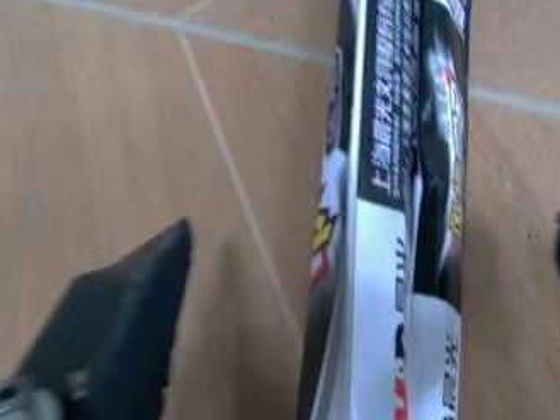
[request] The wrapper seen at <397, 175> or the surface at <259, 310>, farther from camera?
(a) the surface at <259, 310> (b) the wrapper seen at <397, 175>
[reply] (a)
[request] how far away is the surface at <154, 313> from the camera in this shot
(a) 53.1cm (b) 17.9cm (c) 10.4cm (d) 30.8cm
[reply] (c)
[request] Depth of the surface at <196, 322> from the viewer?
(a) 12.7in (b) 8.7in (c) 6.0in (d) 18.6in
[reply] (c)
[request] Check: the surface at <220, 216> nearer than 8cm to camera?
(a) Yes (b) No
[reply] (b)
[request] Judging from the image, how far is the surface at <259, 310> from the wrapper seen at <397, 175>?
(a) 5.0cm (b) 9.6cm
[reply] (a)
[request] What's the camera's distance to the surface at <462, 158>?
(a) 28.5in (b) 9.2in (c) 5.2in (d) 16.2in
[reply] (c)
